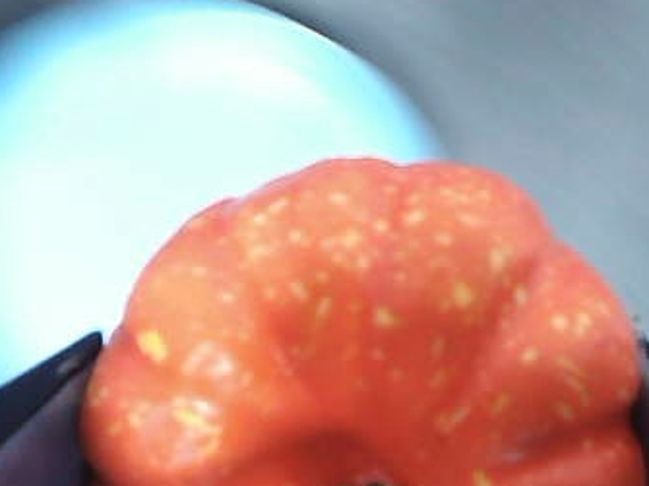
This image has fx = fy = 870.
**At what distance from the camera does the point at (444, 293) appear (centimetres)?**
About 10.6 cm from the camera.

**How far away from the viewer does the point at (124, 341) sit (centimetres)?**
11.4 cm.

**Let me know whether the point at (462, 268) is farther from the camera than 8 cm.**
Yes

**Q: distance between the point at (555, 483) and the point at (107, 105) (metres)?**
Best guess: 0.273 m.

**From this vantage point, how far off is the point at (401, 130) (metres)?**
Approximately 0.345 m.

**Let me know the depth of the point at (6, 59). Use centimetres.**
Around 33.6 cm.

